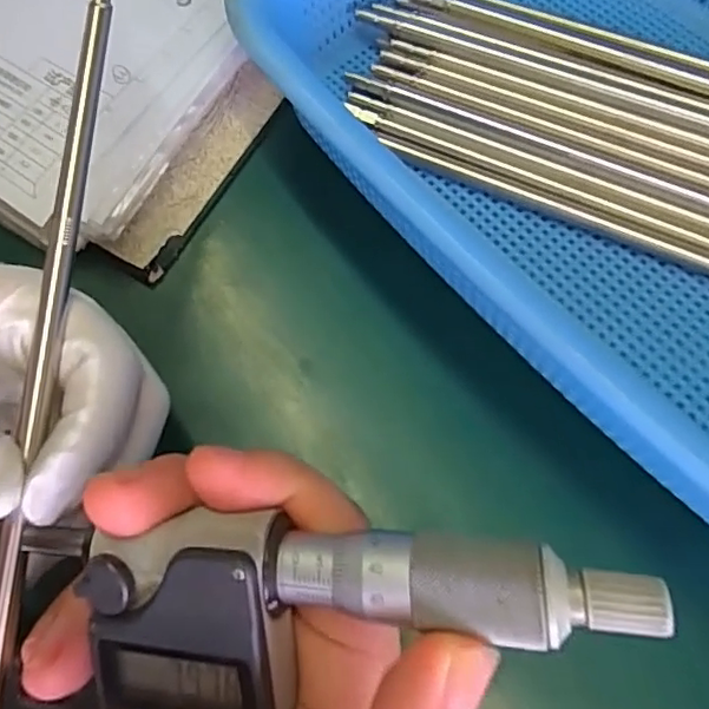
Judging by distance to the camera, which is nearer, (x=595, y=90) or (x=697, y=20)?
(x=595, y=90)

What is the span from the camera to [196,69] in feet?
0.838

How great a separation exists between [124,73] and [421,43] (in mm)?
129

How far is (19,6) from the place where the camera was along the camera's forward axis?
0.866 feet

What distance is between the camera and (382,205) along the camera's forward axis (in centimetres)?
26.0

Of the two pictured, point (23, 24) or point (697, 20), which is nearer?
point (23, 24)

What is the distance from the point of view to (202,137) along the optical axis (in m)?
0.275

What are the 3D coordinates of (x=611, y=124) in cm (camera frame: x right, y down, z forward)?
(9.9, -9.3, 26.1)

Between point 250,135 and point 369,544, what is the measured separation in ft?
0.619

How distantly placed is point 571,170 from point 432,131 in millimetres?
56

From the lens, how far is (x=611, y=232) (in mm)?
260

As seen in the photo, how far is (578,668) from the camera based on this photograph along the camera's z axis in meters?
0.281

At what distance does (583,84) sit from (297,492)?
202 mm

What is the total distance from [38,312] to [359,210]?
0.133 meters

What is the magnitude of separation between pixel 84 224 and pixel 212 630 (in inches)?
6.08

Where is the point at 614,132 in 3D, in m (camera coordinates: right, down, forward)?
(0.099, -0.090, 0.261)

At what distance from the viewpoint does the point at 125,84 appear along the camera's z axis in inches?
9.97

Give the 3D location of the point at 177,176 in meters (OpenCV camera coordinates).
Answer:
(-0.077, -0.078, 0.269)

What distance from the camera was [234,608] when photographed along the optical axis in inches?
5.83

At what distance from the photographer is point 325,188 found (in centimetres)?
27.2
